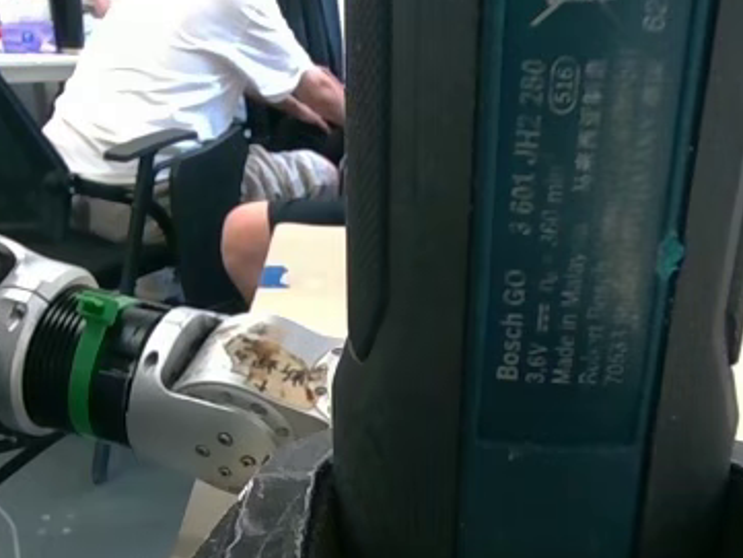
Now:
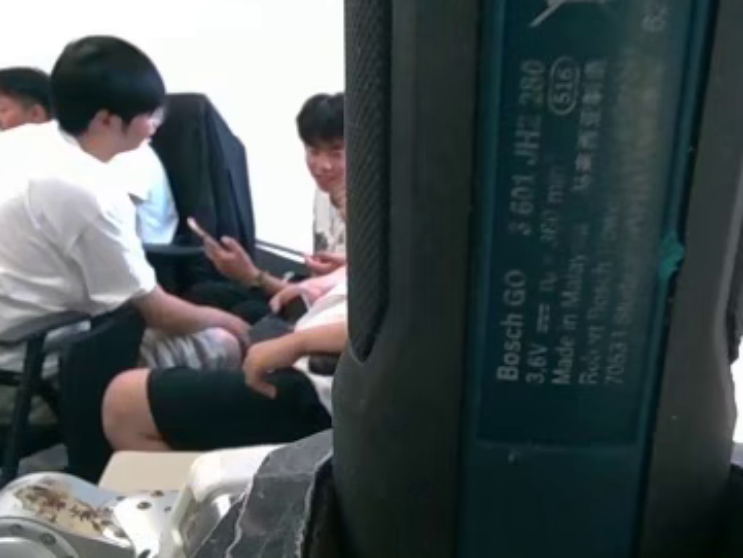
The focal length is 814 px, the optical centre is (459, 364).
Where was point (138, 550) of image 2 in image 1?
hidden
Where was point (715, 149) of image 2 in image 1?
on the gripper
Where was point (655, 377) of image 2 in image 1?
on the gripper
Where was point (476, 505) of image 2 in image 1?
on the gripper
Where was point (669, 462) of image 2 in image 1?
on the gripper
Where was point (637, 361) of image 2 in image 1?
on the gripper
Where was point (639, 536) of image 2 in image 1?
on the gripper
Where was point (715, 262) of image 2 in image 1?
on the gripper
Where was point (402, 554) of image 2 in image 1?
on the gripper
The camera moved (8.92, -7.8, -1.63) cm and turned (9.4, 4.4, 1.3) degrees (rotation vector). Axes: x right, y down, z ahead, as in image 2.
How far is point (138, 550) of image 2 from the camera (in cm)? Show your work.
Same point in image 1: hidden, so can't triangulate
Estimated depth ~ 31.9 cm
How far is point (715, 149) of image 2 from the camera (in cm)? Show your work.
Same point in image 1: it moves with the camera, so can't triangulate
Estimated depth ~ 5.9 cm
